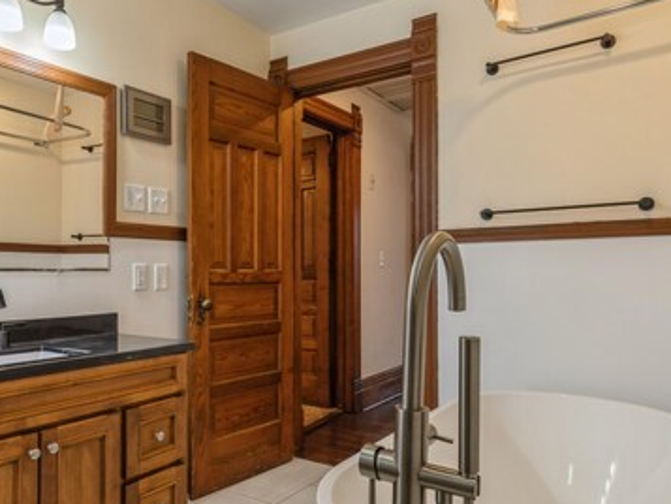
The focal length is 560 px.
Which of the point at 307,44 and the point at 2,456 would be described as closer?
the point at 2,456

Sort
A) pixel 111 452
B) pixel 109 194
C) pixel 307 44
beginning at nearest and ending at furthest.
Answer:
pixel 111 452 → pixel 109 194 → pixel 307 44

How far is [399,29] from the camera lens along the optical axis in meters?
2.98

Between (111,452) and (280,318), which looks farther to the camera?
(280,318)

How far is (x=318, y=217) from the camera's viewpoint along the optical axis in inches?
172

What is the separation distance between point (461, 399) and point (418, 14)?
98.5 inches

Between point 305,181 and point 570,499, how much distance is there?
3.00 metres

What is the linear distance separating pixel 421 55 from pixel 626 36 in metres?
0.87

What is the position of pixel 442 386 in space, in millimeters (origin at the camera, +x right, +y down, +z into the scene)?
(496, 643, 2697)

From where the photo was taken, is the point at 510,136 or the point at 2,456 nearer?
the point at 2,456

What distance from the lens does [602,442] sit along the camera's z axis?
2.12 m

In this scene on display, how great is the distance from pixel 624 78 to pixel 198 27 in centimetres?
198

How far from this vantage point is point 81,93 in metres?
2.24

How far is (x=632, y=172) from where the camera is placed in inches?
95.9

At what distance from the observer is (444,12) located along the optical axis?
2.85 m

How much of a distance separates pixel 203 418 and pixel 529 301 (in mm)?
1609

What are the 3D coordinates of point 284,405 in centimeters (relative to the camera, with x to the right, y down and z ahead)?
(-30, 87, 311)

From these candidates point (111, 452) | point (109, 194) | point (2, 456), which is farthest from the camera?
point (109, 194)

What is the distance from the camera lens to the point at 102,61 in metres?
2.34

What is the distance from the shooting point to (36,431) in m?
1.50

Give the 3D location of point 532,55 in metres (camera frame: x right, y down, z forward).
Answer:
(0.86, -0.87, 2.62)

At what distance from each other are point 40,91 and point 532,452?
7.79ft

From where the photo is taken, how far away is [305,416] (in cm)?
407
